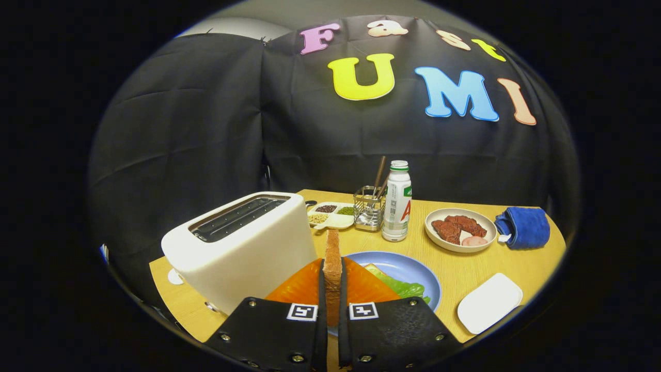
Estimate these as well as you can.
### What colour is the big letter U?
The letter U is yellow.

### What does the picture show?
A gripper holds a slice of bread beside a white toaster, with a blue plate, a bottle and a dish of meat-like food nearby.

### Which one's further back, the blue plate @ (x=408, y=266) or the surface at (x=424, y=237)?
surface at (x=424, y=237)

### Guess how far the white toaster @ (x=242, y=243) is from the lens. In inches, please. Number only.
5.3

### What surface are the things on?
A light wooden table

